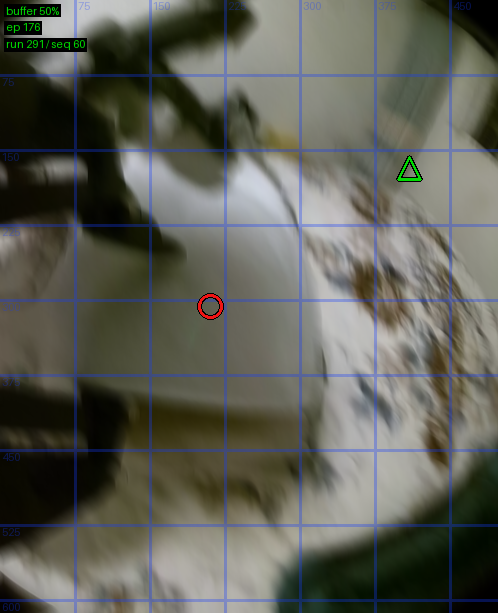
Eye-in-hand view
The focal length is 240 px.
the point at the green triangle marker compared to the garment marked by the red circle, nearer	The garment marked by the red circle
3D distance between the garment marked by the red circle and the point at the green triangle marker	1.62 m
